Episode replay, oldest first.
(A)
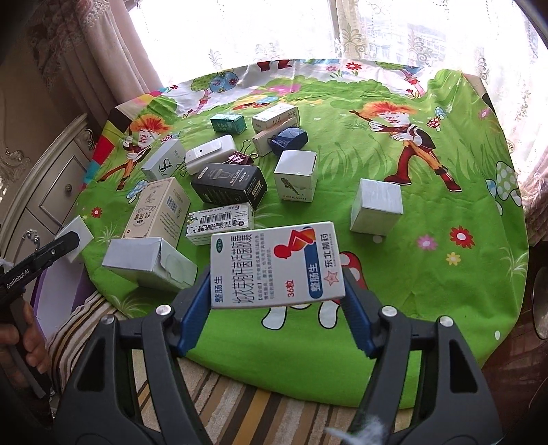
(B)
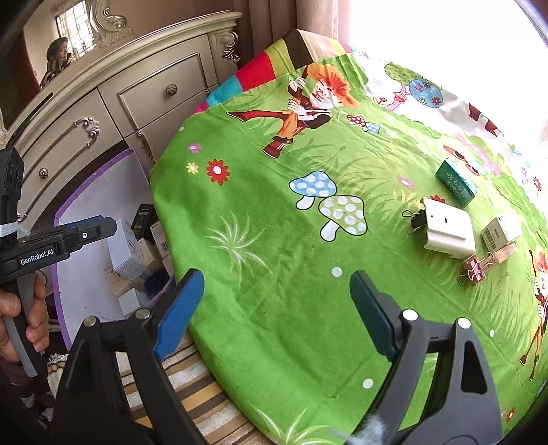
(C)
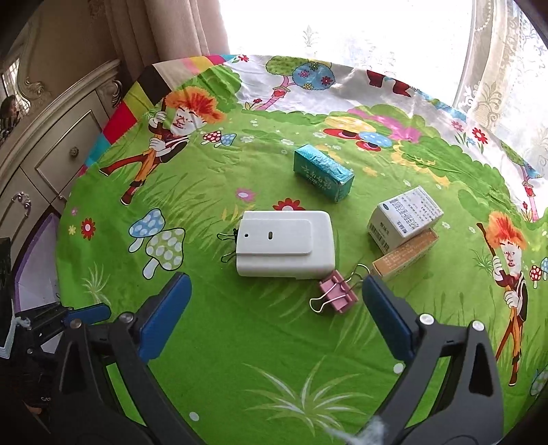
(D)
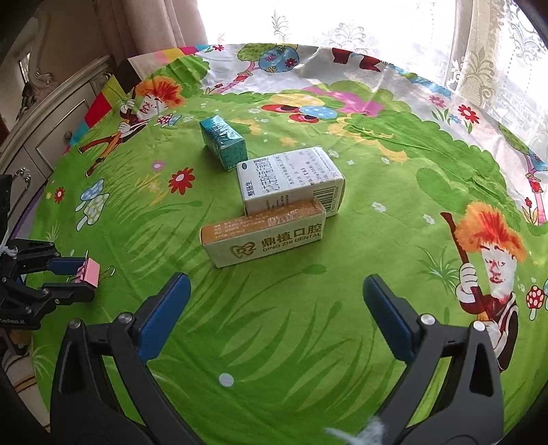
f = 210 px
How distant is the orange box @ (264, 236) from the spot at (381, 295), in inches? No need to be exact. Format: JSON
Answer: {"answer_in": 3}
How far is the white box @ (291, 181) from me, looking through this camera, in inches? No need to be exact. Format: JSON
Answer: {"answer_in": 5}
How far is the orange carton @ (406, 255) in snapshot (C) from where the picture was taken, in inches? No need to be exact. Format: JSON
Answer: {"answer_in": 6}
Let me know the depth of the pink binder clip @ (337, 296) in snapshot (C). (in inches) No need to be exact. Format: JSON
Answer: {"answer_in": 6}
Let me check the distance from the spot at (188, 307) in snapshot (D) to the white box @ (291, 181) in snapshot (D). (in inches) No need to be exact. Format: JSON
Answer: {"answer_in": 4}
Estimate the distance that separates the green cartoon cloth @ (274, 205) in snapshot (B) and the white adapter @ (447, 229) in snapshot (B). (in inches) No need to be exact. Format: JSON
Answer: {"answer_in": 8}
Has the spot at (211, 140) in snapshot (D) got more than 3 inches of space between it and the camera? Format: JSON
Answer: {"answer": true}
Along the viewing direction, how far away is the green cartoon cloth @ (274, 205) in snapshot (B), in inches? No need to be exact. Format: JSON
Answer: {"answer_in": 9}
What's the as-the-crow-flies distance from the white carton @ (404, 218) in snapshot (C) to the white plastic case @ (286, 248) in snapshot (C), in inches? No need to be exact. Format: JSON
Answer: {"answer_in": 4}
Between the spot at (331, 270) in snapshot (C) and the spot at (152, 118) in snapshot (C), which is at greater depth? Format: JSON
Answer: {"answer": "spot at (152, 118) in snapshot (C)"}
